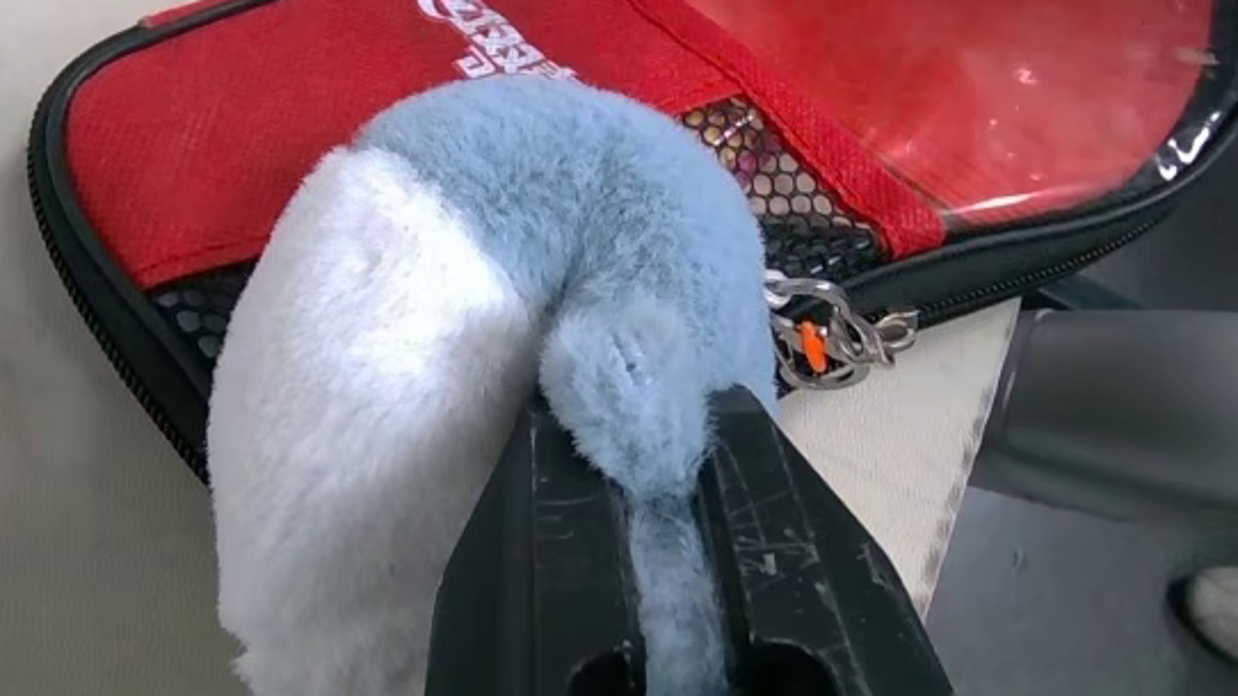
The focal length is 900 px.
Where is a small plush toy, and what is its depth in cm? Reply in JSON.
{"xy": [515, 236], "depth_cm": 9.7}
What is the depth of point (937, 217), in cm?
15.8
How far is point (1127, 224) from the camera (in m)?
0.166
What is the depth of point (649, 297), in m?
0.091
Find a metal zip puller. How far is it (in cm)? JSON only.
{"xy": [834, 350], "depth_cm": 15.2}
